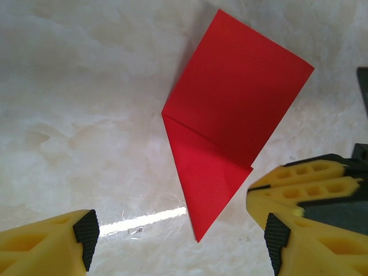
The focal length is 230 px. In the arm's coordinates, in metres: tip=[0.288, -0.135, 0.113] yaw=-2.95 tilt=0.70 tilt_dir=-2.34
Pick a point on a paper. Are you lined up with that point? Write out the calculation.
Paper: at (230, 115)
Where the gripper would land if lowered straight down: (108, 175)
Gap right in the image ≈ 0.101 m
Gap up in the image ≈ 0.049 m
Image right, in the arm's axes = (cos(yaw), sin(yaw)) = (cos(-2.95), sin(-2.95)) = (-0.982, -0.190)
Image up, in the arm's axes = (-sin(yaw), cos(yaw)) = (0.190, -0.982)
Move = gap right · image right + gap up · image up = 0.101 · (-0.982, -0.190) + 0.049 · (0.190, -0.982) = (-0.090, -0.067) m
Target = tip + move = (0.288, -0.135) + (-0.090, -0.067) = (0.198, -0.202) m
Distance to move = √((-0.090)² + (-0.067)²) = 0.112 m
Lined up (within 0.02 m)? 0.112 ≥ 0.02, so no
